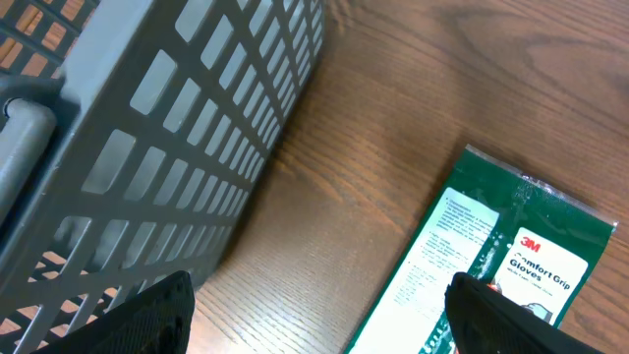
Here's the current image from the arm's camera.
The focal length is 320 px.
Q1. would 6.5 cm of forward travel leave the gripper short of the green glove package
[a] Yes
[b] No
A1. [a] Yes

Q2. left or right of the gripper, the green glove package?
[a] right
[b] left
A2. [a] right

